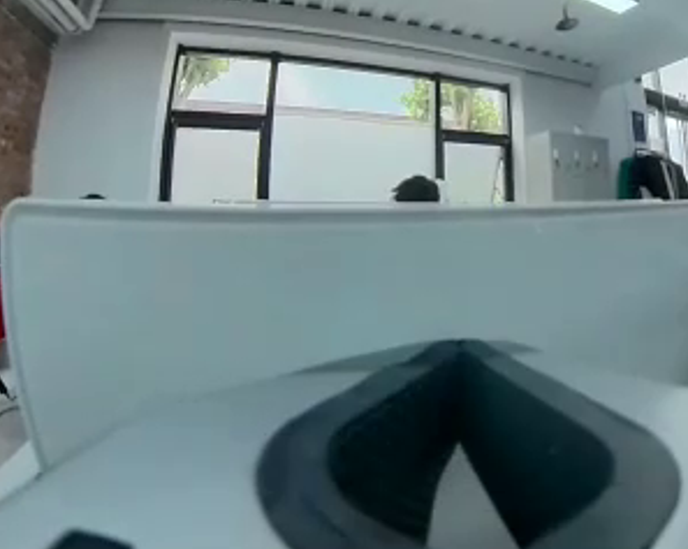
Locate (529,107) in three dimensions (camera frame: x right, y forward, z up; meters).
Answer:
(1.893, 2.993, 1.705)

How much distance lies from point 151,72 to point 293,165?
56.80 inches

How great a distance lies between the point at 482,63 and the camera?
2.86m

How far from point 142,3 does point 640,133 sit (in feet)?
18.00

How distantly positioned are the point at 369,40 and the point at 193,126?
66.93 inches

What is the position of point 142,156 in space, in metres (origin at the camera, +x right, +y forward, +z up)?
(-1.667, 2.703, 0.845)

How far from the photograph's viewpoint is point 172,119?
2807 millimetres

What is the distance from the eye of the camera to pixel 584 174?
2.74 m

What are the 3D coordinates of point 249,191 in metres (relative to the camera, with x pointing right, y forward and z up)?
(-0.817, 2.981, 0.670)

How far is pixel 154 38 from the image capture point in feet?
8.29

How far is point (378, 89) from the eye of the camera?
2.98 meters

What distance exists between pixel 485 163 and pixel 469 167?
0.685 feet

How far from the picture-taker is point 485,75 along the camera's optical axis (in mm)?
2949

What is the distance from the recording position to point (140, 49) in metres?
2.52

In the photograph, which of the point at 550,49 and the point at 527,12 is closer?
the point at 527,12

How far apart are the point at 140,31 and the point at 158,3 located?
11.70 inches

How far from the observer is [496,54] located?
274.2 centimetres

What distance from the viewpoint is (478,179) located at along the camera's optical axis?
3270 mm

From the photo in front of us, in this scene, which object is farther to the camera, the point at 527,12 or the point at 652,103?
the point at 652,103

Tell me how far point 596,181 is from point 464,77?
177.5cm
